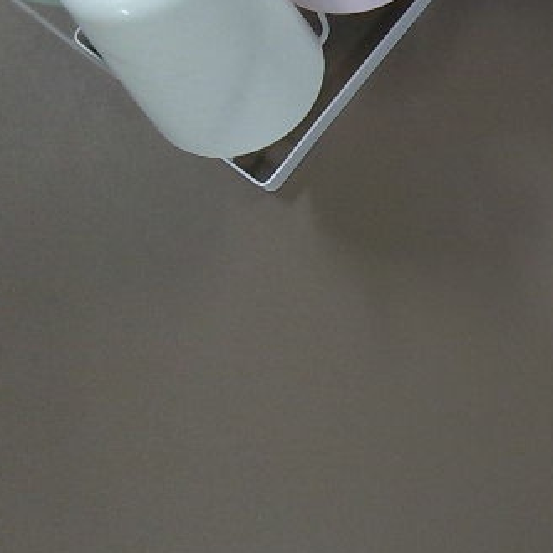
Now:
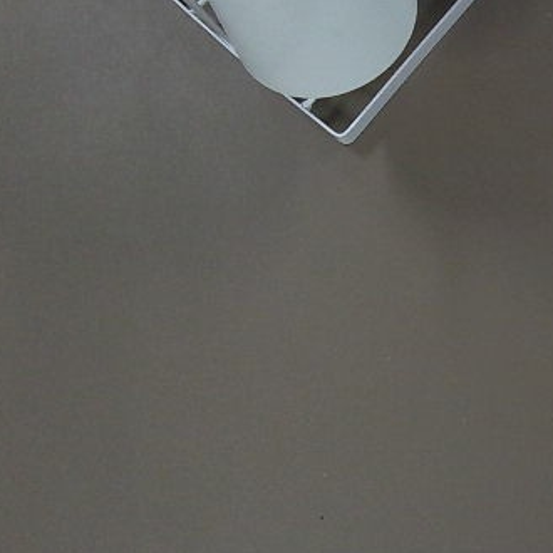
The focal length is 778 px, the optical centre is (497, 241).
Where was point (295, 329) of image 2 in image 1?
[226, 378]
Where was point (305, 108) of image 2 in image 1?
[227, 160]
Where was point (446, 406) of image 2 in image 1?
[377, 448]
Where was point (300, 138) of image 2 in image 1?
[224, 188]
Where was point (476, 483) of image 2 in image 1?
[409, 522]
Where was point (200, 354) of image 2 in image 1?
[131, 407]
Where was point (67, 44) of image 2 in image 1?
out of view
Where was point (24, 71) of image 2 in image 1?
out of view
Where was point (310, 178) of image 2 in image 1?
[236, 227]
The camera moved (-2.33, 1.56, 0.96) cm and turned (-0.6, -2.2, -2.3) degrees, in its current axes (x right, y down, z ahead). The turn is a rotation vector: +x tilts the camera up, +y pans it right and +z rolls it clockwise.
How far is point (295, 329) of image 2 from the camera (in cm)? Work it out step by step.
Match in image 1: (226, 378)
Lens distortion: small
With the camera's turn undone = (226, 378) rotated by (0.6, 2.2, 2.3) degrees = (254, 358)
Parallax in x = 254 - 295 = -41 px
Pixels from centre = 254 - 497 = -243 px
Depth = (focal length · move right - pixels from centre · move ahead) / parallax = (778 · (-2.33) - (-243) · 0.96) / (-41) = (-1812.74 - (-233.28)) / (-41) = -1579.46 / (-41) = 38.5 cm
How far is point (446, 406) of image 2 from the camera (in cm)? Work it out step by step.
Match in image 1: (377, 448)
Lens distortion: small
With the camera's turn undone = (377, 448) rotated by (0.6, 2.2, 2.3) degrees = (400, 434)
Parallax in x = 400 - 446 = -46 px
Pixels from centre = 400 - 497 = -97 px
Depth = (focal length · move right - pixels from centre · move ahead) / parallax = (778 · (-2.33) - (-97) · 0.96) / (-46) = (-1812.74 - (-93.12)) / (-46) = -1719.62 / (-46) = 37.4 cm
